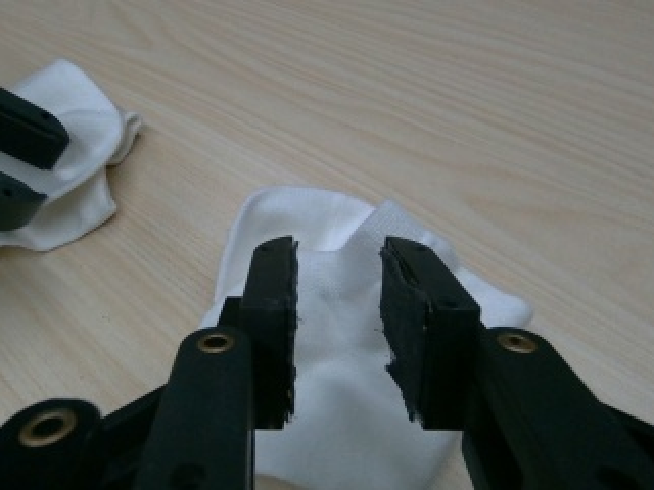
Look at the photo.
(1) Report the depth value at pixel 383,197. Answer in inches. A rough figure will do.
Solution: approx. 7 inches
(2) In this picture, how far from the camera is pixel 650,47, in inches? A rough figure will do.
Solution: approx. 10 inches
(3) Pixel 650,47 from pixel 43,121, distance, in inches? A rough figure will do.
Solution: approx. 12 inches
